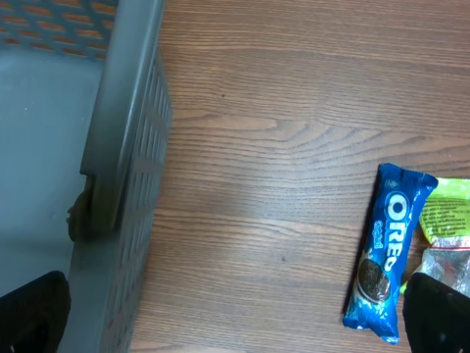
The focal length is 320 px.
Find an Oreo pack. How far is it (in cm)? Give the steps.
Position in the image: (405, 185)
Endpoints: (370, 327), (410, 171)
Apparent size = √((410 - 370)² + (327 - 171)²) = 161 px
Real size ≈ 18.7 cm
Distance from the camera = focal length · real size / apparent size = 320 · 18.7 / 161 = 37.2 cm
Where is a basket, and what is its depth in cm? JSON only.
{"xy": [45, 118], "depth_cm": 38.2}
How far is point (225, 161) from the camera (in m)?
0.390
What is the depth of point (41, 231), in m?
0.378
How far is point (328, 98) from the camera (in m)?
0.396
